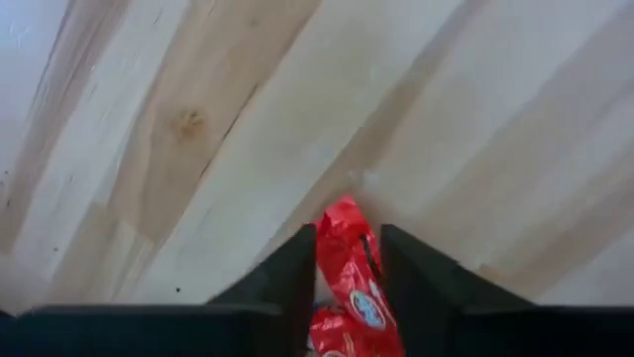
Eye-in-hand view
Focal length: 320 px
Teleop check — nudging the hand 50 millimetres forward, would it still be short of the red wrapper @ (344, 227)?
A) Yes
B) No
B
